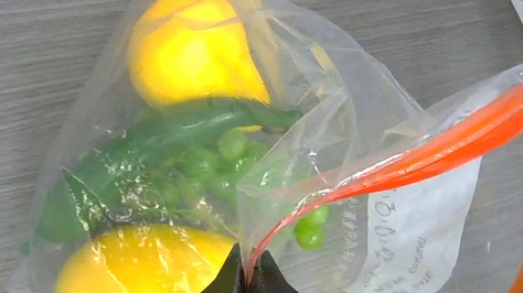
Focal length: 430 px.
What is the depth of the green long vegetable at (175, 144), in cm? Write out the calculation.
Actual size ≈ 14.9 cm
Edges: (38, 219), (255, 102)
Size in pixels = √((255 − 38)² + (219 − 102)²) = 247 px
Depth = focal length × actual size / size in pixels = 430 × 14.9 / 247 = 25.9 cm
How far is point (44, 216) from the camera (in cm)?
25.4
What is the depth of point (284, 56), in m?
0.29
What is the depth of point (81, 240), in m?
0.25
